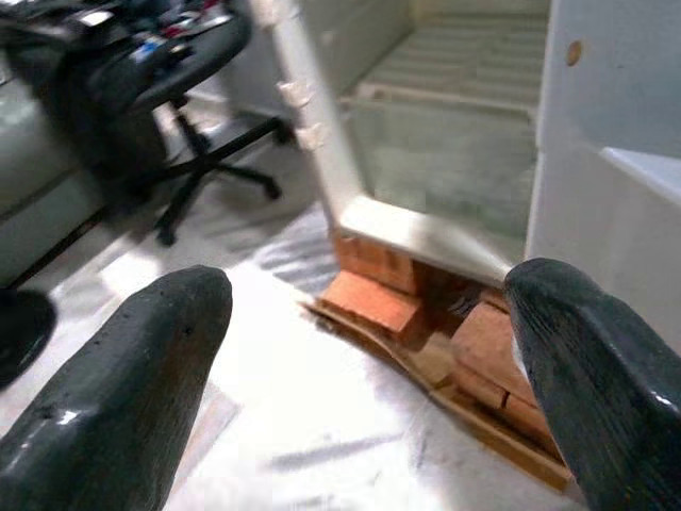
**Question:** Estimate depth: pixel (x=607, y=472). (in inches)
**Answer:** 2.6 inches.

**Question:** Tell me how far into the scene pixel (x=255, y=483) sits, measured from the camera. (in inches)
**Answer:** 31.0 inches.

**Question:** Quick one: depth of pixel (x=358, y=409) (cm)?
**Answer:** 83.0 centimeters.

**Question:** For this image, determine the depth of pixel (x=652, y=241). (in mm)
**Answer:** 270 millimeters.

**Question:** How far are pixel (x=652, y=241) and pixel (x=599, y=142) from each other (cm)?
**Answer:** 7.2 centimeters.

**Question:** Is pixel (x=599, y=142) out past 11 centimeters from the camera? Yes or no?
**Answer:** Yes.

